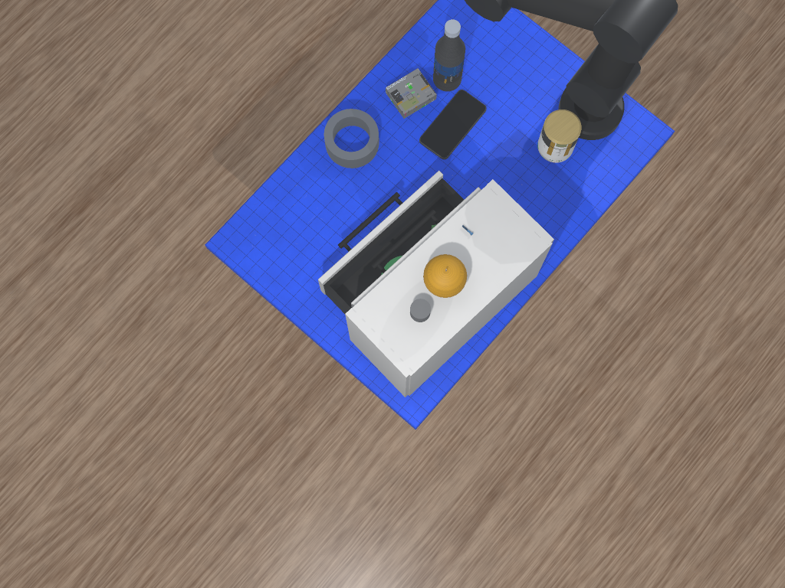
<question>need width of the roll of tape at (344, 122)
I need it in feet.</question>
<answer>0.4 feet.</answer>
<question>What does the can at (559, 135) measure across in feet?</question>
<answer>0.2 feet.</answer>
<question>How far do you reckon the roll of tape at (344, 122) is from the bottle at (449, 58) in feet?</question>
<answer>0.8 feet.</answer>
